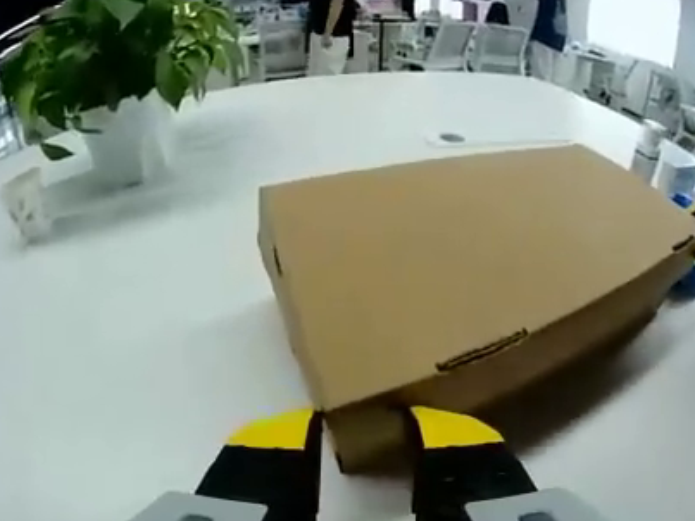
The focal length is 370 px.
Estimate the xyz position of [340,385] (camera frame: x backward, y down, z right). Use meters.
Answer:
(-0.115, 0.041, -0.003)

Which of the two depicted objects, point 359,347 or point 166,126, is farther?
point 166,126

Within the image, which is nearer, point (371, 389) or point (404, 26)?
point (371, 389)

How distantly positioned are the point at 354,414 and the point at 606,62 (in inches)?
210.00

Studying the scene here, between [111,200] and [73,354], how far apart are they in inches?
10.74

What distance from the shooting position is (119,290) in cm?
28.6

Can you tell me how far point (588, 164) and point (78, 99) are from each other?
0.53 m

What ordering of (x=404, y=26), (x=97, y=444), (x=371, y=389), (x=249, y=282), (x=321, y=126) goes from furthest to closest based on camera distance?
(x=404, y=26)
(x=321, y=126)
(x=249, y=282)
(x=97, y=444)
(x=371, y=389)

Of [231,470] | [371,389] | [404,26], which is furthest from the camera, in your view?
[404,26]

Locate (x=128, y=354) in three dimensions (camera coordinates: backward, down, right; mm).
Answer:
(-232, 71, -165)

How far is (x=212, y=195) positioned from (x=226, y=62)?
22.3cm

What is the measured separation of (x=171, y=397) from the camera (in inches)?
8.12

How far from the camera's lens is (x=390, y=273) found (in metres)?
0.15

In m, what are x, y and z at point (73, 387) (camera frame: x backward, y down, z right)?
(-0.205, 0.096, -0.208)

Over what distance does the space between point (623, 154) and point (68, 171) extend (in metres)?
1.06

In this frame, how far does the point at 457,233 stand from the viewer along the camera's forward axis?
17.0 centimetres

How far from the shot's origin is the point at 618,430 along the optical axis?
16.5cm

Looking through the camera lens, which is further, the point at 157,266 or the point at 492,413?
the point at 157,266

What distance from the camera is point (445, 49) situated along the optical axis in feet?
7.73

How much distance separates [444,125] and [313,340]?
0.56 m

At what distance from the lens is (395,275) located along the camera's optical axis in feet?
0.50

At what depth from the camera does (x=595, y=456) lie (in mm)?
157

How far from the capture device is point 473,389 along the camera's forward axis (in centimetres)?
13.4
